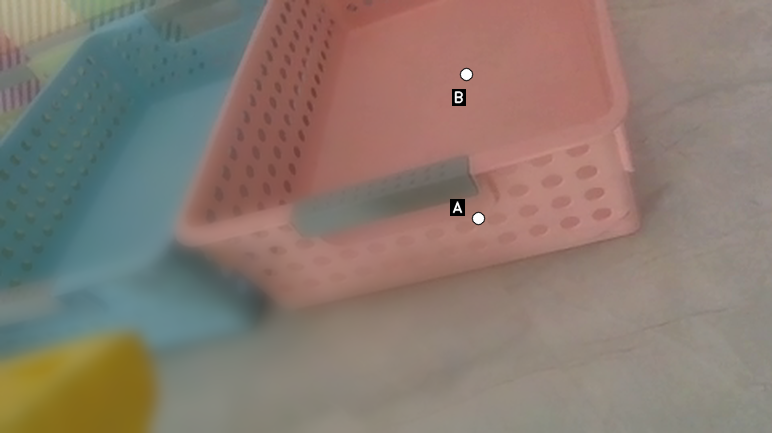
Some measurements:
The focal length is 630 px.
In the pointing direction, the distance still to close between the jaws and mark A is 158 millimetres.
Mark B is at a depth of 427 millimetres.
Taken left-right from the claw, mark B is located 5 millimetres right.
